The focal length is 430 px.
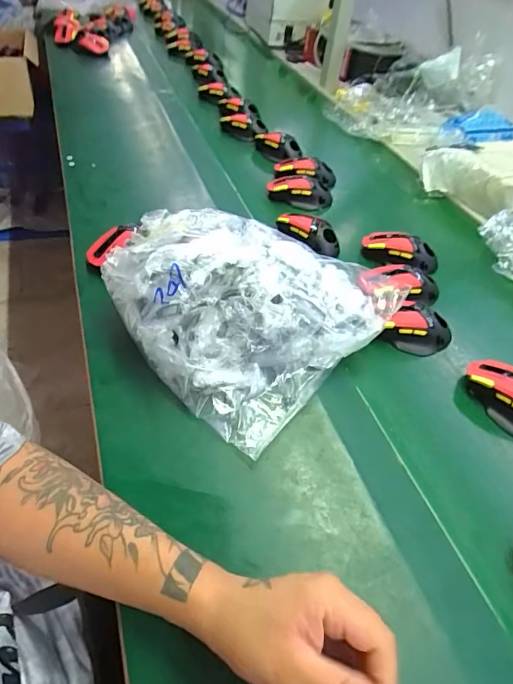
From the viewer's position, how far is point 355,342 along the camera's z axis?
20.09 inches

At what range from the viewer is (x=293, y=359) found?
0.498m

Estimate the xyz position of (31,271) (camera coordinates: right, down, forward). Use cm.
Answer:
(-88.0, -27.2, 166.4)

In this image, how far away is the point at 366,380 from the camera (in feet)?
1.778

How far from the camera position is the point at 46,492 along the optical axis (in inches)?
13.39

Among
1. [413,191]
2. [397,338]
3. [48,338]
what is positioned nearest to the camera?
[397,338]

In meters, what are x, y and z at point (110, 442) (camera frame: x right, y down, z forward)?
(-0.158, 0.109, 0.457)

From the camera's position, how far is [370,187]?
1039 mm

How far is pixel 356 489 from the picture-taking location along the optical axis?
0.433 metres

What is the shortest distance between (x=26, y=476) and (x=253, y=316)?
25.5cm

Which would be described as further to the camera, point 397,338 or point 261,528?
point 397,338

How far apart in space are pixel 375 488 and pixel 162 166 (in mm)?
829

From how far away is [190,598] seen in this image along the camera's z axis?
0.299m

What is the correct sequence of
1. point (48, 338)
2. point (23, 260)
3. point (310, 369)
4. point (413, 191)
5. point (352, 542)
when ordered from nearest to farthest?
1. point (352, 542)
2. point (310, 369)
3. point (413, 191)
4. point (48, 338)
5. point (23, 260)

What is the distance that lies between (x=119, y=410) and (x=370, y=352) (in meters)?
0.316

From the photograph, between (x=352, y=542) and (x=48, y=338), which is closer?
(x=352, y=542)

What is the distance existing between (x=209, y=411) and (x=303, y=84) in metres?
1.078

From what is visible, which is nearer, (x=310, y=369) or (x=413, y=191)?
(x=310, y=369)

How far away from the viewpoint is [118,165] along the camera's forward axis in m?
1.051

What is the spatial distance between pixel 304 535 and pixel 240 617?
0.420 feet

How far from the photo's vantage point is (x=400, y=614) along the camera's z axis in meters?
0.359

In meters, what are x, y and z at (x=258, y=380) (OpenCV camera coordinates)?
(0.001, 0.044, 0.494)

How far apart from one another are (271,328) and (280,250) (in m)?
0.102
